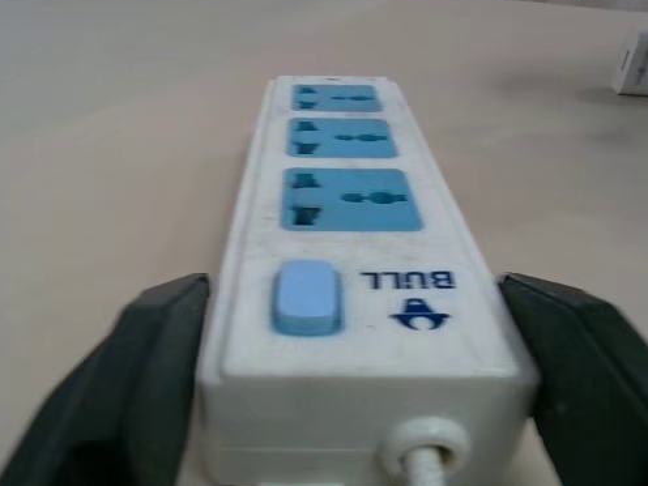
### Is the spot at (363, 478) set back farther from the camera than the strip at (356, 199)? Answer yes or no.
no

